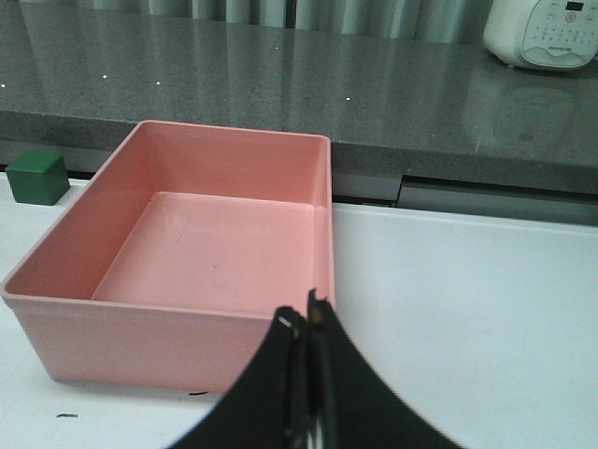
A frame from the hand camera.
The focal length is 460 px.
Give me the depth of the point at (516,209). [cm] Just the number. 64.1
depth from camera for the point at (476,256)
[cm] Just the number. 56.5
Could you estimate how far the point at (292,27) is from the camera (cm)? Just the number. 112.7
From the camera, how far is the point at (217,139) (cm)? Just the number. 57.7
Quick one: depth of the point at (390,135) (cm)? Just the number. 62.5
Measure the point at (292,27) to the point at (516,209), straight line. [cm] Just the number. 73.0
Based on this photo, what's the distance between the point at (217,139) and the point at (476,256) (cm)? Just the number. 35.1
